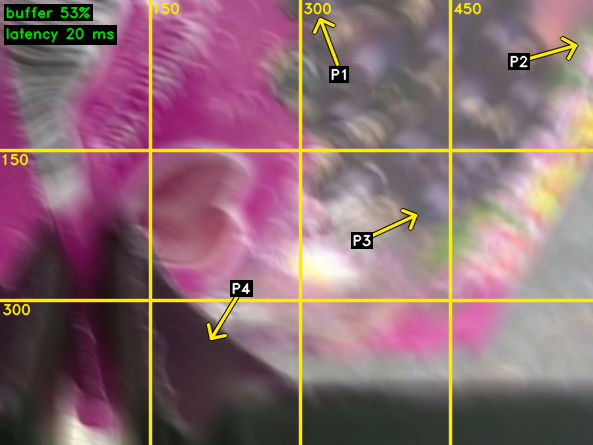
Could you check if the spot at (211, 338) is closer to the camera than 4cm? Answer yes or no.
No.
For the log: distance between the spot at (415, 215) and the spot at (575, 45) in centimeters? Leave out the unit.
4.8
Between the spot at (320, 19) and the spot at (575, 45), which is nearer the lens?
spot at (320, 19)
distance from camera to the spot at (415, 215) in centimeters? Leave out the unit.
17.3
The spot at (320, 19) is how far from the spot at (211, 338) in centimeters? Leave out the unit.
6.3
